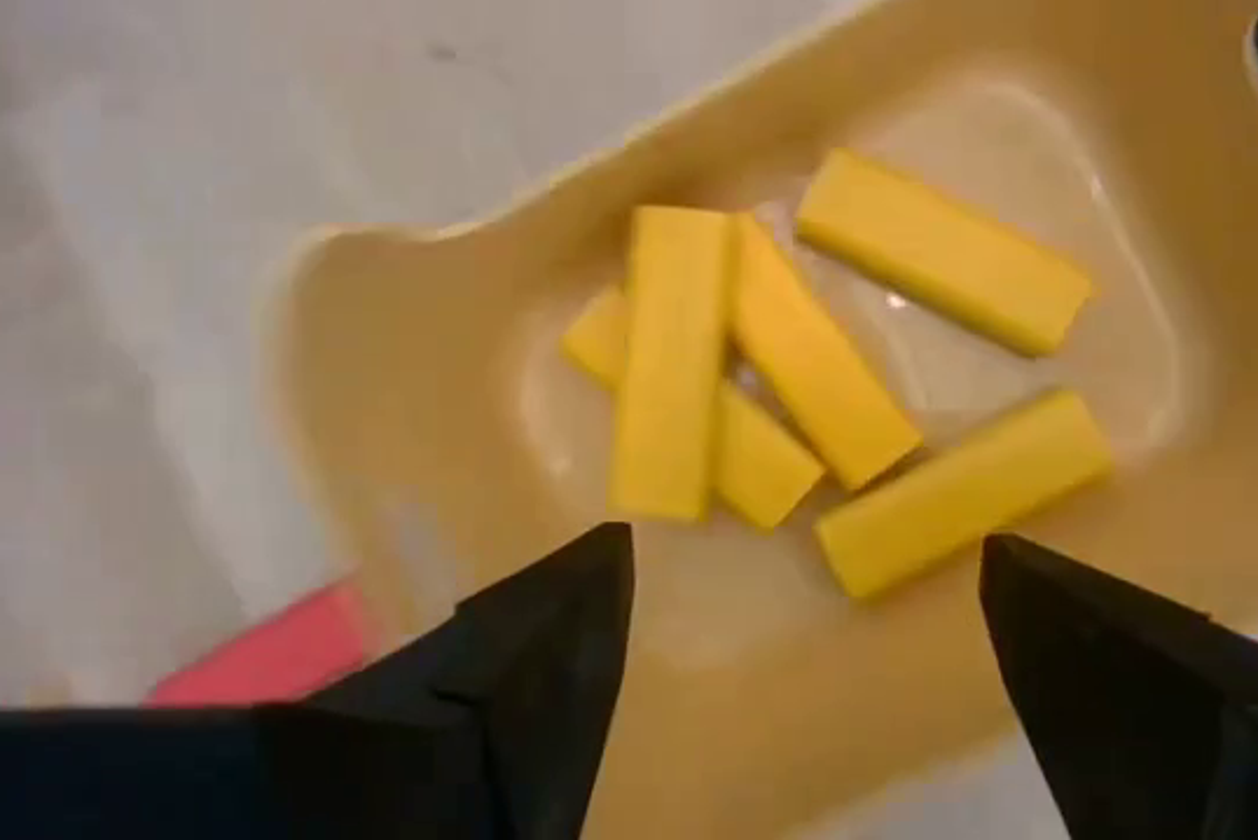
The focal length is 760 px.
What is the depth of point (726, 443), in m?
0.198
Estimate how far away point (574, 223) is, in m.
0.183
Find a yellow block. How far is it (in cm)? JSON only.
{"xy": [952, 258], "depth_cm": 19.0}
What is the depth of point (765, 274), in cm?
19.5
